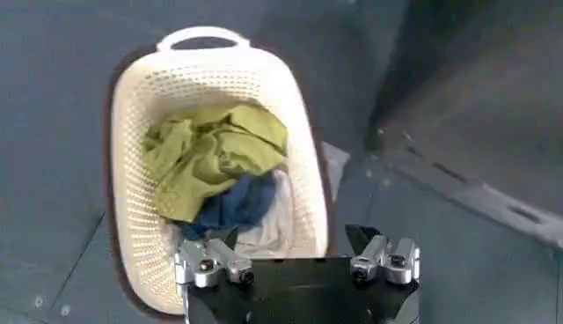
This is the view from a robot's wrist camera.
How far apart, point to point, are the point at column 89, row 214 and the point at column 113, row 274 in centimeters? Return JSON.

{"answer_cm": 12.4}

What distance separates the point at column 113, row 274 from the camera in centimeters? Return JSON.

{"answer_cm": 53.0}

Tell me the distance between the point at column 258, row 171 and the point at column 265, row 163. I need it in centimeters. Return JSON.

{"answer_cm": 2.1}

How far are the point at column 41, row 235 and the point at column 101, row 286 from each other in centimeters? Return JSON.

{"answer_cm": 14.6}

What depth does the camera see the point at column 101, row 286 at in centimeters? Return JSON.

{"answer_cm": 52.1}

Range to the point at column 161, row 171 in centimeters? Return JSON.

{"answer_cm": 49.4}

Tell me the distance from the viewpoint to the point at column 41, row 235. I need it in centimeters. Return JSON.

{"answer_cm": 52.9}

Is the point at column 89, row 214 at less than 100 cm from the camera? Return JSON.

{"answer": true}

